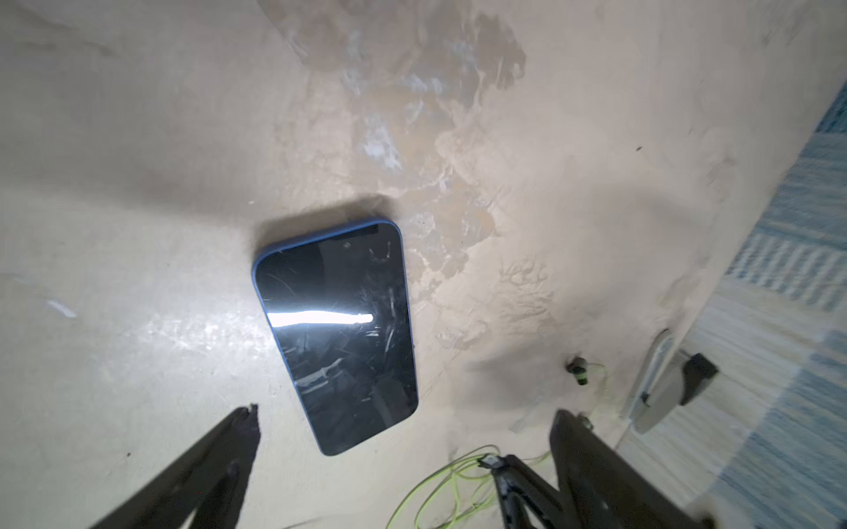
Prompt: Which ways, and how much each, should the gripper shift so its fingertips land on the phone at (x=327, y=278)?
Response: left 0.038m; up 0.017m; forward 0.057m

